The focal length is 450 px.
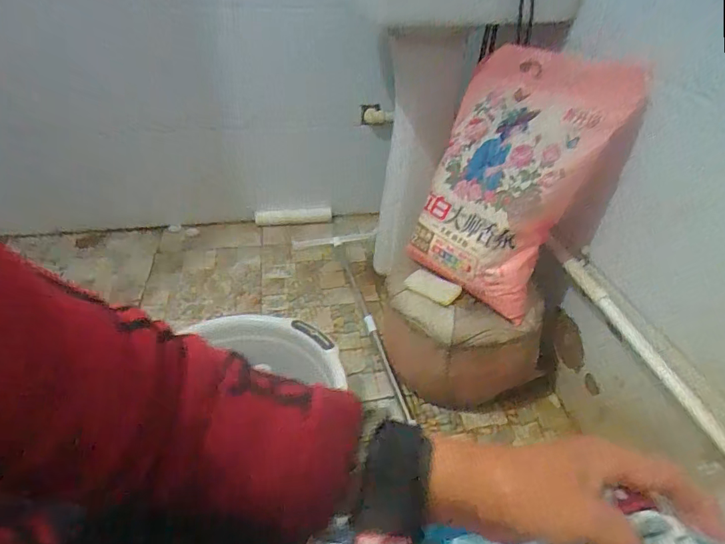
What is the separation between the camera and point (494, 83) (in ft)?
2.646

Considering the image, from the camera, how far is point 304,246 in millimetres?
1413

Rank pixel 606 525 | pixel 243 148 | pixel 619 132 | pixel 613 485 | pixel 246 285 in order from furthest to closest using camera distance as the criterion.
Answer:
1. pixel 243 148
2. pixel 246 285
3. pixel 619 132
4. pixel 613 485
5. pixel 606 525

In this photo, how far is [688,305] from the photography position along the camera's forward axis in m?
0.644

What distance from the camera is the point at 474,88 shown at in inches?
33.65

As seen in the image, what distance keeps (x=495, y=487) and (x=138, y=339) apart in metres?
0.205

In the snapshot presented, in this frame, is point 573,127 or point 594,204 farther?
point 594,204

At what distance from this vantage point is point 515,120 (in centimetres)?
77.6

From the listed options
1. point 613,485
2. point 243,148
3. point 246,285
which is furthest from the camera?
point 243,148

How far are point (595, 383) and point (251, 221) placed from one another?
3.773ft

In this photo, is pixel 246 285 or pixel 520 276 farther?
pixel 246 285

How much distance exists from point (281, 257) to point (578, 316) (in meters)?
0.887

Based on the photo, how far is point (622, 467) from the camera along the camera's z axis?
0.834ft

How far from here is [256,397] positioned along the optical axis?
0.838 feet

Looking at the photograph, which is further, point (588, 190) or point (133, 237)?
point (133, 237)

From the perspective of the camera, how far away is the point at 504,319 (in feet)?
2.550

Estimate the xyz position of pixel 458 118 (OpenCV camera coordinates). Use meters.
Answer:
(0.186, -0.296, 0.875)

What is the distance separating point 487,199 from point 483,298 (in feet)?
0.558

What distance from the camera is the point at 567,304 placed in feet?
2.803

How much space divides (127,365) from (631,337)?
2.352ft

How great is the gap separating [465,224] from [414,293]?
0.156 m

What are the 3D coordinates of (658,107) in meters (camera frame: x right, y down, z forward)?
(0.410, -0.227, 0.628)

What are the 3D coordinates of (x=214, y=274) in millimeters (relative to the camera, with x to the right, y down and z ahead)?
(-425, 7, 1306)
